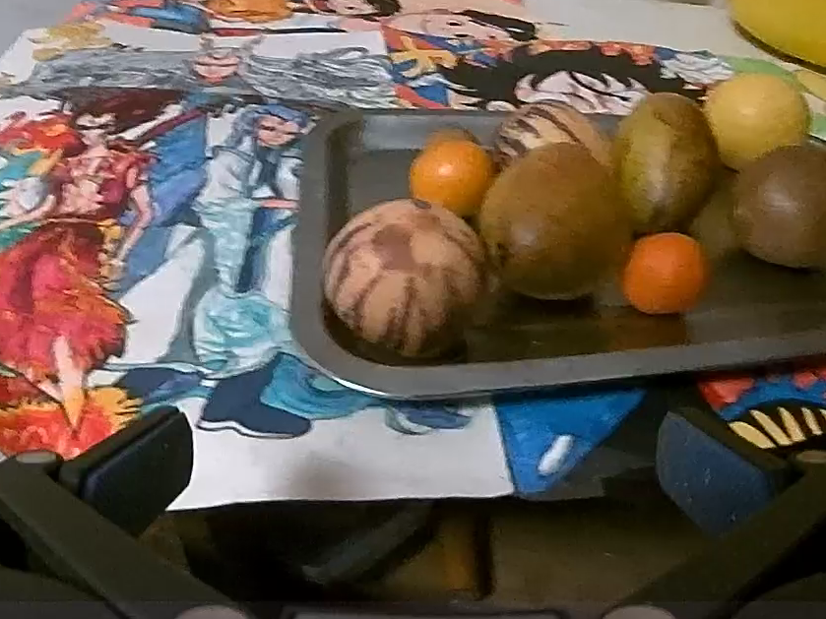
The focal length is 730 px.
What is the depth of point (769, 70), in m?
0.536
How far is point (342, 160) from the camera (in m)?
0.344
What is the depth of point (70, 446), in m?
0.194
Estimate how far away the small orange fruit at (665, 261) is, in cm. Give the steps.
Physical size ≈ 2.8 cm
Edge pixels: (665, 232), (665, 313)
Size in the image = 313 − 232 = 81 px
Distance from the camera = focal length × physical size / size in the image = 730 × 2.8 / 81 = 25.2 cm
